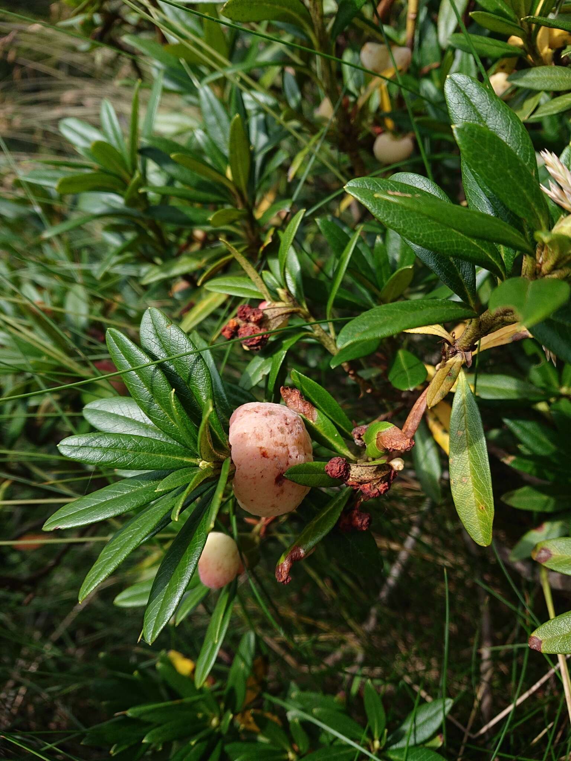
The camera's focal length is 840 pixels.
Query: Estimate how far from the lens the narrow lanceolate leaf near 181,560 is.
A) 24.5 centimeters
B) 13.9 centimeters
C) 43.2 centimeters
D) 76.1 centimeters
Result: B
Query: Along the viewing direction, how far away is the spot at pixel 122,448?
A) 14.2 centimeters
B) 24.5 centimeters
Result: A
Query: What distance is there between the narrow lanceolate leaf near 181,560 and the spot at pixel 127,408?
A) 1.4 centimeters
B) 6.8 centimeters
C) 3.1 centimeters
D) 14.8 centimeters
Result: C
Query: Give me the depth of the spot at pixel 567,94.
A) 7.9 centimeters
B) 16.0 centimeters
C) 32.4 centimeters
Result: B
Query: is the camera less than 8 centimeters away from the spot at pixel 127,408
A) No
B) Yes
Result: A
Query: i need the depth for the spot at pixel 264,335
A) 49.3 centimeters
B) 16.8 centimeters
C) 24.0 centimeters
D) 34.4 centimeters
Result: B
